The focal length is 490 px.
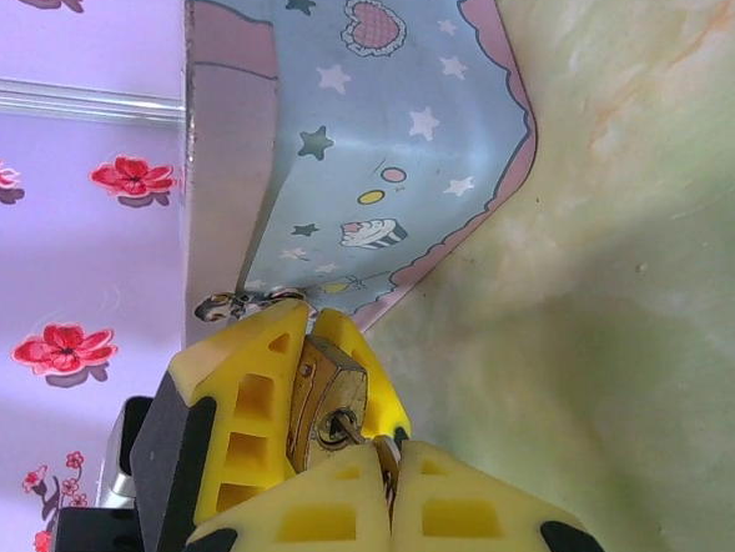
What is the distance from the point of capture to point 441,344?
15.3 cm

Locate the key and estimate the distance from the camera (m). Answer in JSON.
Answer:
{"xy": [348, 427], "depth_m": 0.111}

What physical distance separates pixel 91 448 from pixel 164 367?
13.1 cm

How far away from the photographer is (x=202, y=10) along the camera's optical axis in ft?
0.286

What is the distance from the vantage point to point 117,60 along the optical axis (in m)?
0.705

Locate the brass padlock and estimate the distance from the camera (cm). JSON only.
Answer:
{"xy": [323, 387], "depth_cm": 11.0}

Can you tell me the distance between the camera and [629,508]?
87 mm

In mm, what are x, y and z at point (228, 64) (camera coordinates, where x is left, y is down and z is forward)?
(25, -38, 87)

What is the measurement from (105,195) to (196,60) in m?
0.753

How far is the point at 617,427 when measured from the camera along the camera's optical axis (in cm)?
9.0

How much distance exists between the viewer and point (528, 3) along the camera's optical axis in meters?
0.113

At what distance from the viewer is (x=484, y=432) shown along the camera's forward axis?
0.131 metres

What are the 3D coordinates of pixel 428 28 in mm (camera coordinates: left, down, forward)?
(-14, -57, 111)

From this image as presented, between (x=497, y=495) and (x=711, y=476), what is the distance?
0.114ft

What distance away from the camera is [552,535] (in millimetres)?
60

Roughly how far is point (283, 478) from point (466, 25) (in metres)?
0.116

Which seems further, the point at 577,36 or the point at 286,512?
the point at 577,36

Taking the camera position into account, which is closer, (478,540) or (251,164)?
(478,540)

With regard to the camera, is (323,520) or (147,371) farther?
(147,371)
